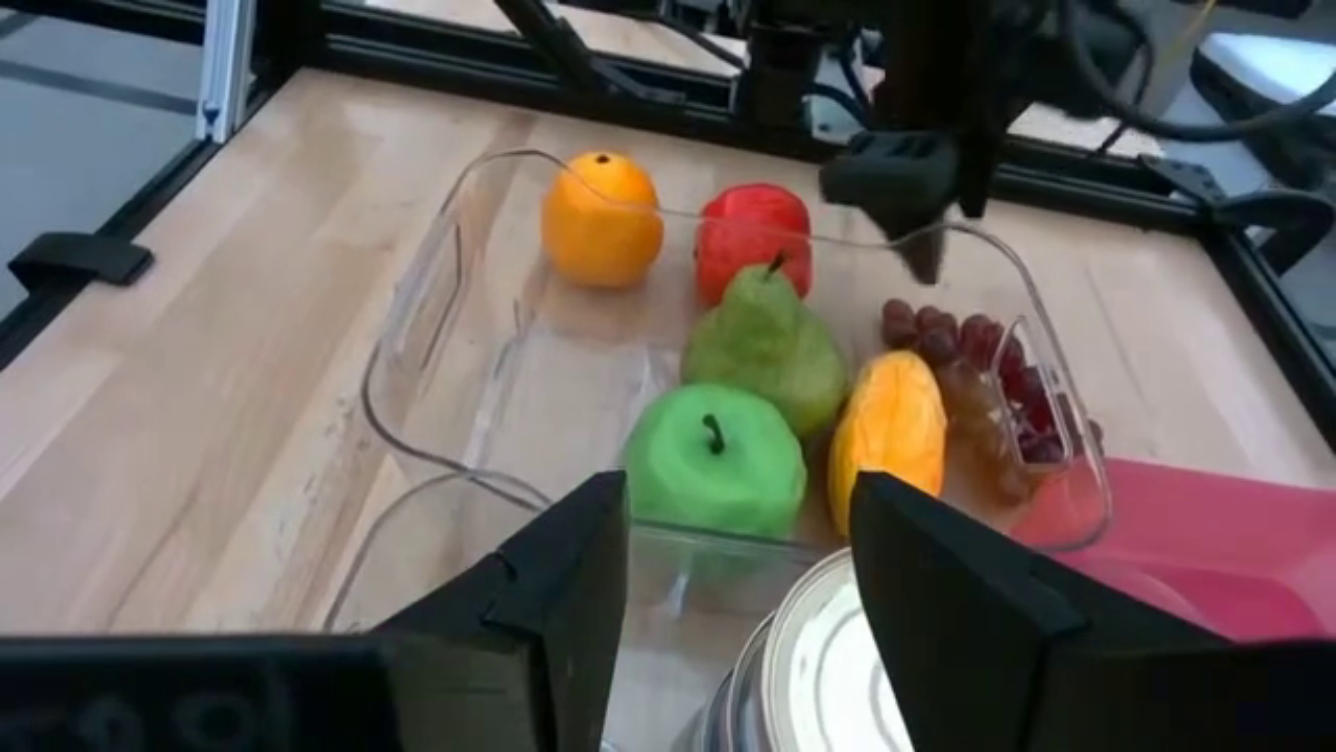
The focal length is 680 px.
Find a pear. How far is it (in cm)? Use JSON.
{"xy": [767, 358], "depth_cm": 29.6}
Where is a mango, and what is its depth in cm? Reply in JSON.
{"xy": [884, 437], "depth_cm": 29.6}
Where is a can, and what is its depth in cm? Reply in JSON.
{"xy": [838, 669], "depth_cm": 16.4}
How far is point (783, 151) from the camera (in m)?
0.52
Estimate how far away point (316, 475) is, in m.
0.30
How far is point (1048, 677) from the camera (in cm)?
5.8
